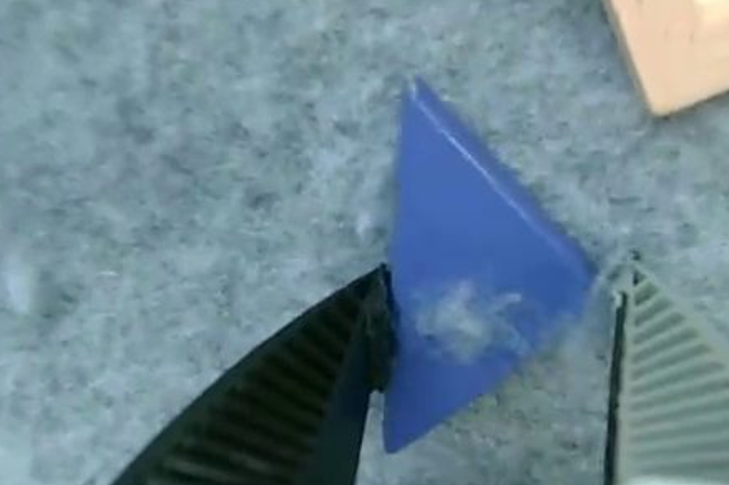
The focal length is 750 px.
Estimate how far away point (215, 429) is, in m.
0.09
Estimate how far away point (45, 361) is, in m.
0.13
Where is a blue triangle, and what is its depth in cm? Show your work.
Location: (465, 264)
Endpoints: (388, 265), (592, 272)
Size in pixels = sqrt((592 - 388)^2 + (272 - 265)^2) = 204 px
True size ≈ 3.1 cm
Depth = focal length * true size / size in pixels = 750 * 3.1 / 204 = 11.4 cm
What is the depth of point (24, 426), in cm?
13.4
